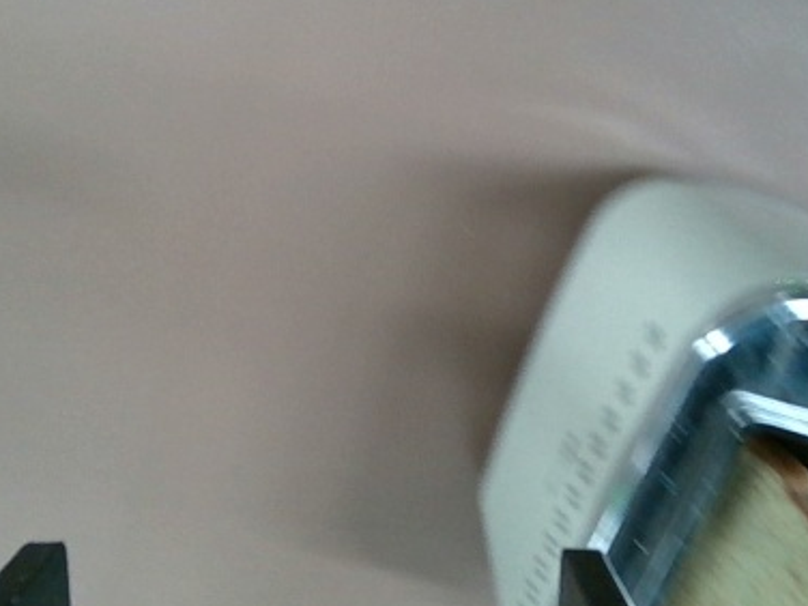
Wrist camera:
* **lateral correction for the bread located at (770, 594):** right
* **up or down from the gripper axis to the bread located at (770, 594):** down
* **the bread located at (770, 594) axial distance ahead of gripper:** 13 centimeters
